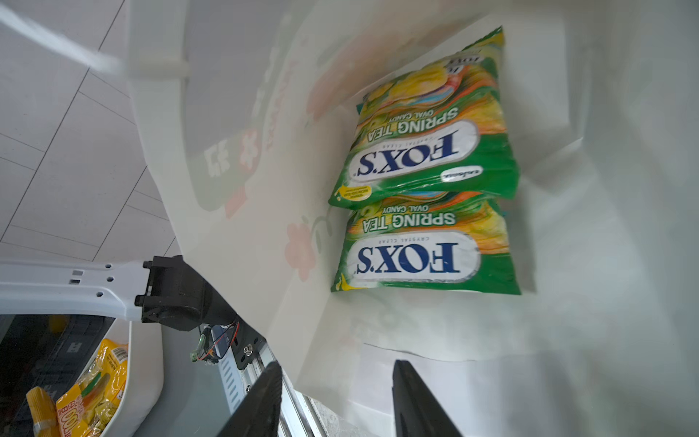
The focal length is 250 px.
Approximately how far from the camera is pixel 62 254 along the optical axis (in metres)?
0.53

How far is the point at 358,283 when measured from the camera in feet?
0.64

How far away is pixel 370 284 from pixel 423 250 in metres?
0.05

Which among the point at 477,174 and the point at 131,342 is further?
the point at 131,342

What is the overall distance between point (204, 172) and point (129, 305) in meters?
0.30

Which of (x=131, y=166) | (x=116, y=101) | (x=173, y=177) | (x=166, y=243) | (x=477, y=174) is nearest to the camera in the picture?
(x=173, y=177)

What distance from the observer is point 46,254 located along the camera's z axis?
0.52 m

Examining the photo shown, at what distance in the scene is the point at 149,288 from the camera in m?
0.32

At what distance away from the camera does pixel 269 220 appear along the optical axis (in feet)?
0.55

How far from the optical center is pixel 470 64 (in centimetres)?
19.2

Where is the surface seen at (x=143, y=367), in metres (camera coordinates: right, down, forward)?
(-0.380, 0.241, 0.480)

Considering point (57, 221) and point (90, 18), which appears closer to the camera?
point (90, 18)

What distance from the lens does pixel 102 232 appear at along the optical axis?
55.0cm

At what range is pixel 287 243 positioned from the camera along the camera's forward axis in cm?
18.1

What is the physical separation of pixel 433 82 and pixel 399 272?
0.15 meters

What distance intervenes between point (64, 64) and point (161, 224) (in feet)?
1.03

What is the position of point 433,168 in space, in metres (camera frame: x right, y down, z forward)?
(0.065, -0.042, 0.164)

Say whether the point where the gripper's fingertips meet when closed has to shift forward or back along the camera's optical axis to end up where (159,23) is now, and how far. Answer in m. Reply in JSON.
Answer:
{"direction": "back", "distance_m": 0.022}

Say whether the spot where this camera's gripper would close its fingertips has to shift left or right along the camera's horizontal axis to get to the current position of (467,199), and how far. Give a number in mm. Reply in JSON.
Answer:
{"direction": "right", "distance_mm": 96}

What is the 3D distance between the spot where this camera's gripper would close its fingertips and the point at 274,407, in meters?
0.02

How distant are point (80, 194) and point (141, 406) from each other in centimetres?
41.3

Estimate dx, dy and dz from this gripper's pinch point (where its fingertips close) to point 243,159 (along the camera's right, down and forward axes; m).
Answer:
(-0.050, -0.089, 0.038)

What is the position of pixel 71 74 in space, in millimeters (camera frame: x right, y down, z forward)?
(-451, -259, 418)

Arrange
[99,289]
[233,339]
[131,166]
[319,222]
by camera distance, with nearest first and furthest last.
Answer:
1. [319,222]
2. [99,289]
3. [233,339]
4. [131,166]

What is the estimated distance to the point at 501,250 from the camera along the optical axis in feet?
0.52

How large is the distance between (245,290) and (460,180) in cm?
14.9
